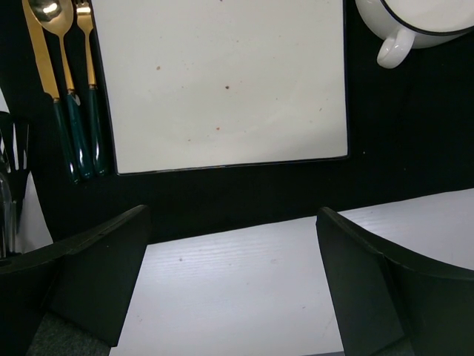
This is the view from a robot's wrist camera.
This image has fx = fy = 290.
1. Exercise: find the lateral displacement from the fingertips to the plate at <222, 81>. Answer in inches.
0.5 left
